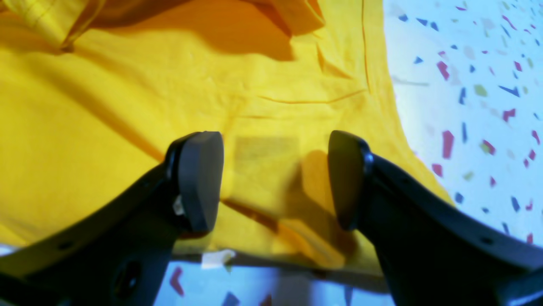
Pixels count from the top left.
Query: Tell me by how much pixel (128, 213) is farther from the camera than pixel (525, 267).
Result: Looks like 2.1cm.
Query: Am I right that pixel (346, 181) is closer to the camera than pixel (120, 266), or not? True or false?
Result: false
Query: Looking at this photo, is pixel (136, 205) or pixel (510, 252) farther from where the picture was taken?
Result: Pixel (136, 205) lies farther out.
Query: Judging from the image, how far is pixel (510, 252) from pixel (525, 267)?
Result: roughly 0.5cm
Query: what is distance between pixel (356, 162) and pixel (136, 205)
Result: Roughly 7.3cm.
